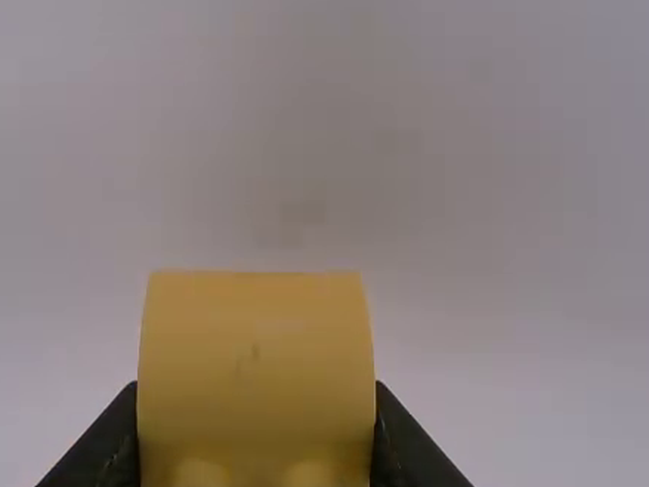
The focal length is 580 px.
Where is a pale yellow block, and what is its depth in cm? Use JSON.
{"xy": [256, 382], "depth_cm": 7.8}
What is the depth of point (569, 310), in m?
0.146
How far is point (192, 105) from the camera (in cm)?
14.1
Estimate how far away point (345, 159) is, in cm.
14.1
